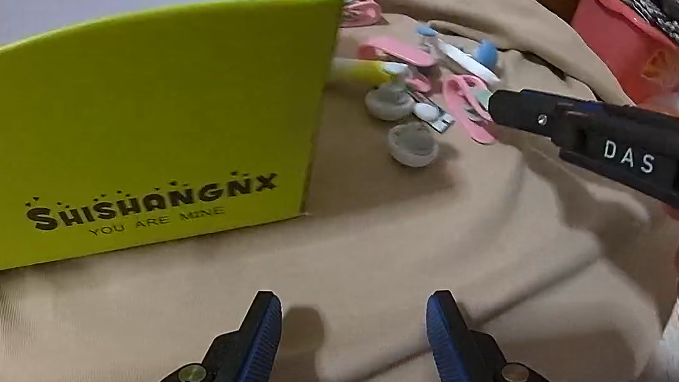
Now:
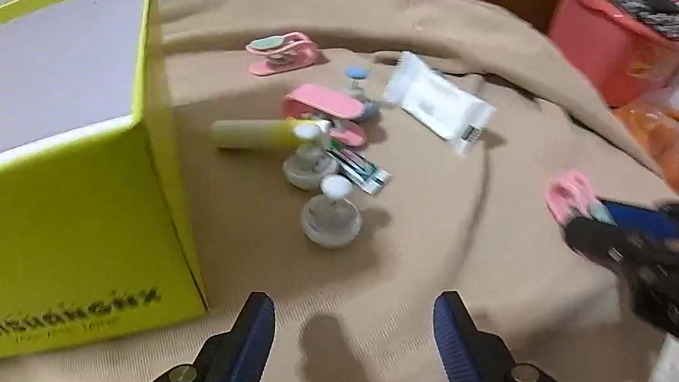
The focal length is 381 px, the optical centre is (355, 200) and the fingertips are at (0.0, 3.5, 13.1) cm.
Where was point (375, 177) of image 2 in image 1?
[442, 118]
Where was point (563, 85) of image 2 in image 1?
[591, 69]
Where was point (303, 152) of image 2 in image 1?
[388, 87]
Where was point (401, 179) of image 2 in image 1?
[464, 123]
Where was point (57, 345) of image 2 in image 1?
[139, 242]
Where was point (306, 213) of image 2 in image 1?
[393, 135]
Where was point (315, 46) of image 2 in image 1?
[378, 8]
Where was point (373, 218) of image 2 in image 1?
[445, 150]
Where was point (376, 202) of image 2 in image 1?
[444, 139]
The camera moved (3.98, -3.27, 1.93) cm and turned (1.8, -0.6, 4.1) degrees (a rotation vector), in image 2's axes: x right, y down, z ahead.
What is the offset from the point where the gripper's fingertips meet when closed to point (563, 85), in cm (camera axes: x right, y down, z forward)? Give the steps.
Same point in image 1: (591, 69)
Lens distortion: too large to triangulate
Depth by eye ≈ 26.8 cm
Right of the camera ≈ 17.0 cm
Down from the camera ≈ -9.4 cm
From the fingertips = (right, down, depth) - fingertips = (17.0, -9.4, 26.8) - (0.0, 3.5, 13.1) = (17.0, -12.9, 13.7) cm
Would the fingertips close on that exact spot? no
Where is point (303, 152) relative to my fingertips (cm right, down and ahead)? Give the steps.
Same point in image 1: (388, 87)
Lens distortion: small
With the camera's turn undone = (388, 87) rotated by (-1.8, 0.6, -4.1) degrees = (384, 98)
Disparity in x = 384 - 303 = 81 px
Pixels from centre = 384 - 355 = 29 px
Depth = (focal length * move right - pixels from centre * move ahead) / disparity = (381 * 3.98 - 29 * 1.93) / 81 = (1516.38 - 55.97) / 81 = 1460.41 / 81 = 18.0 cm
Right of the camera = (x - centre x) * depth / focal length = (303 - 355) * 18.0 / 381 = -2.5 cm
Down from the camera = (y - centre y) * depth / focal length = (152 - 200) * 18.0 / 381 = -2.3 cm
From the fingertips = (right, down, depth) - fingertips = (-2.5, -2.3, 18.0) - (0.0, 3.5, 13.1) = (-2.5, -5.8, 4.9) cm
Would the fingertips close on that exact spot? no
